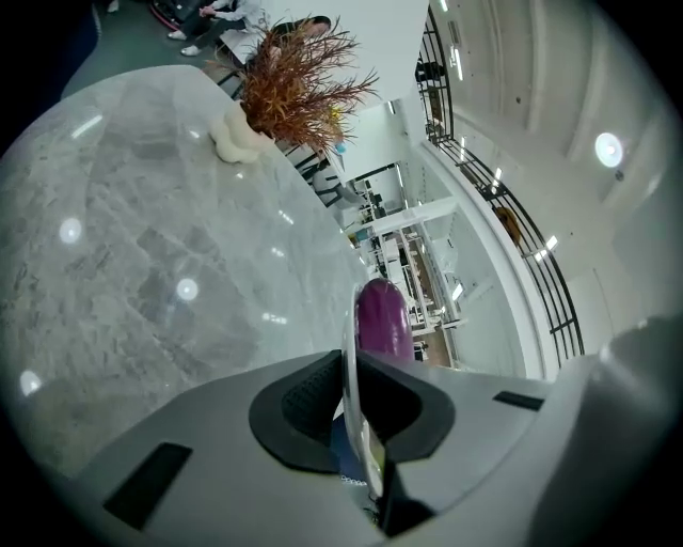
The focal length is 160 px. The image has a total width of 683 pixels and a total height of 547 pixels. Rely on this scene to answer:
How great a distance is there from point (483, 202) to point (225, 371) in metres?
3.924

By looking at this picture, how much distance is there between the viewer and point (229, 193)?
0.773 ft

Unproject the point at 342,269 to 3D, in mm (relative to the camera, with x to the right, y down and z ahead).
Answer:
(-7, -9, 650)

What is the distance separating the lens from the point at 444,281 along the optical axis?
8.019 feet

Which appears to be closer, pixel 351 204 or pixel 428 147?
pixel 351 204

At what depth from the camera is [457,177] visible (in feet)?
9.279

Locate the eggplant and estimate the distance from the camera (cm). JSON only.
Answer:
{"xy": [381, 316], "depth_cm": 11.3}

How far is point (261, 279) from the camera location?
268 millimetres

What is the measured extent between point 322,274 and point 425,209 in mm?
3256

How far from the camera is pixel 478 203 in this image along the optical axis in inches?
95.95

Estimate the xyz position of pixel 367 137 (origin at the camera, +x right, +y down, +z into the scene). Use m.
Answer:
(0.819, -4.652, 4.586)

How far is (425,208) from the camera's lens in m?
2.962

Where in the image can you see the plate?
(349, 347)

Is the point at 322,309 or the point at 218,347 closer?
the point at 218,347

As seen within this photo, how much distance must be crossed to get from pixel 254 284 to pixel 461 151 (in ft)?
20.090

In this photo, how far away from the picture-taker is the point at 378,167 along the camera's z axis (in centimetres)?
569.3

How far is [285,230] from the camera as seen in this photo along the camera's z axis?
36.8 cm

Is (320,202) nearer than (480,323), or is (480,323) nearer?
(320,202)

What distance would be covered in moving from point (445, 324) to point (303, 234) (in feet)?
8.325
